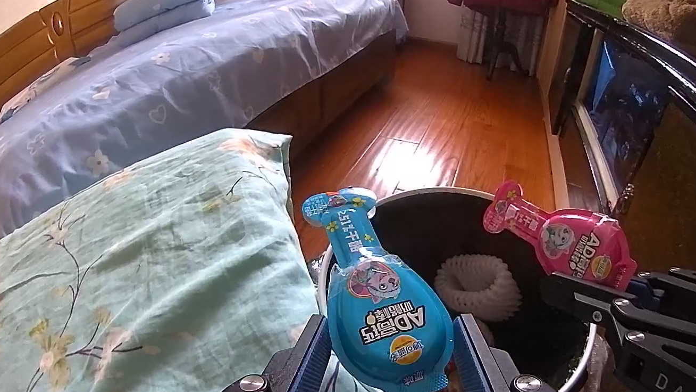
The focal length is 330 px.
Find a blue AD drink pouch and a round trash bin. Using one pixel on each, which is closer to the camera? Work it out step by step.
Blue AD drink pouch: pixel (375, 304), depth: about 11.6 cm
Round trash bin: pixel (579, 363), depth: about 17.3 cm
Comparison: 11.6 < 17.3
Answer: blue AD drink pouch
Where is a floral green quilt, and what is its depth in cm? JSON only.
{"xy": [111, 283], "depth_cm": 18.1}
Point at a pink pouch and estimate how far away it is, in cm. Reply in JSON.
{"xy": [563, 239], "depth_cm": 15.5}
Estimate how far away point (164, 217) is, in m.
0.222
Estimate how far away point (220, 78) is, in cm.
56.6
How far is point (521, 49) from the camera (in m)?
1.830
